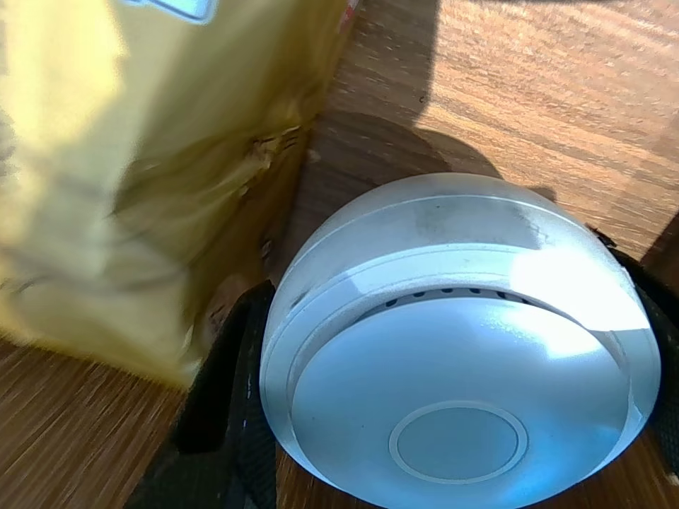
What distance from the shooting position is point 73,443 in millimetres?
140

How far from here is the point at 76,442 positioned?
0.140 meters

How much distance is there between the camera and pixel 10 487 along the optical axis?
0.126 m

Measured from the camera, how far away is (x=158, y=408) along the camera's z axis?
15.6cm

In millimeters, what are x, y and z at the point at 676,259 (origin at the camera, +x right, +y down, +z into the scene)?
(113, 2, 145)

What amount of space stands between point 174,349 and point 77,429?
0.153 feet

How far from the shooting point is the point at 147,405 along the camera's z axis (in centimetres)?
15.6

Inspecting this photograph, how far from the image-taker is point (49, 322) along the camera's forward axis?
0.427ft

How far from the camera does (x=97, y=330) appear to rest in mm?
126

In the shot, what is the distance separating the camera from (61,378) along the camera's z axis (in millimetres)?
151

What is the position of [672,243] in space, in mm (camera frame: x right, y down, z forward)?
(113, -4, 146)

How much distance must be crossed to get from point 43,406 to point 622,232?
0.195 m
